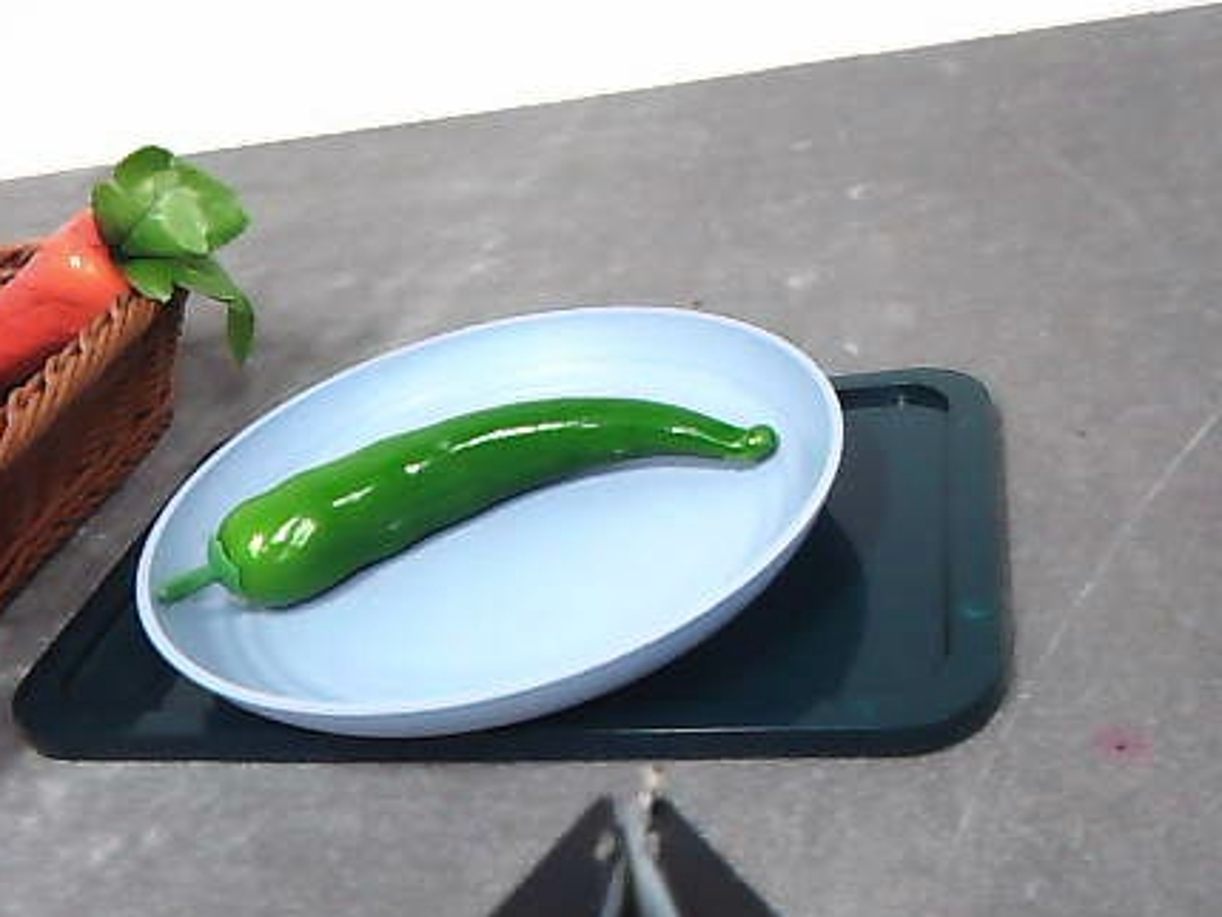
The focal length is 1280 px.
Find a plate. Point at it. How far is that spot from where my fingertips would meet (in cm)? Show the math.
Where the fingertips would meet: at (639, 890), depth ≈ 12.3 cm
Plate: at (571, 588), depth ≈ 34.6 cm
Forward = object depth − fingertip depth = 34.6 − 12.3 = 22.3 cm
Right of the fingertips ≈ -1.7 cm
Down from the fingertips ≈ -2.8 cm
Straight-line distance = √(forward² + right² + down²) = √(22.3² + (-1.7)² + (-2.8)²) = 22.5 cm
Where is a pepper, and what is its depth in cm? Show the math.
Pixel: (294, 542)
Opposite edges: (206, 561), (694, 412)
Size in the image = √((694 − 206)² + (561 − 412)²) = 510 px
True size ≈ 14.3 cm
Depth = focal length × true size / size in the image = 1280 × 14.3 / 510 = 35.9 cm
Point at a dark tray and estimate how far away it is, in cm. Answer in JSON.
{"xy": [875, 645], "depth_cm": 31.2}
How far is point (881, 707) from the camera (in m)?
0.289
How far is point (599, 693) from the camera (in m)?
0.295
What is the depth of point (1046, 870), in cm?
25.3
